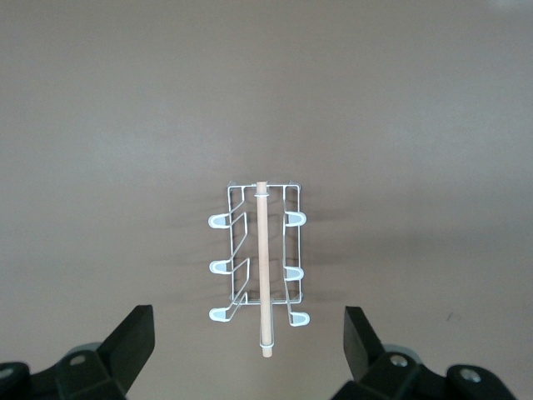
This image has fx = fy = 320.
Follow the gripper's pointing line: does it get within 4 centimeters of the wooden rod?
No.
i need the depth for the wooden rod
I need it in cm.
42.8 centimeters.
